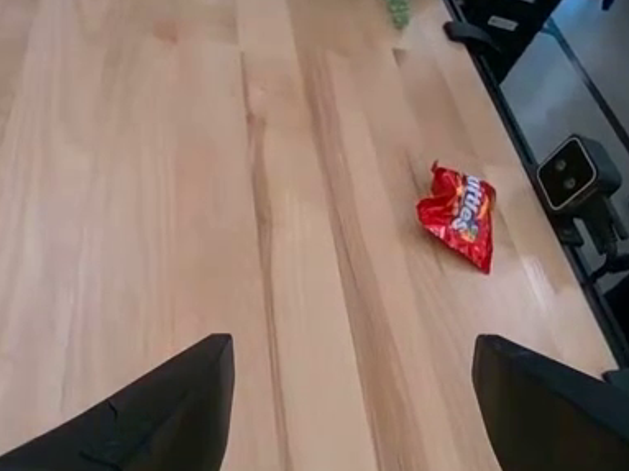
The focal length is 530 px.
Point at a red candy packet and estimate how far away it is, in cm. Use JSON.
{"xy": [454, 210], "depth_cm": 35.5}
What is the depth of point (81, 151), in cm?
30.2
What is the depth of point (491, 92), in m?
0.49
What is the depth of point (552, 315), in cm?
34.9
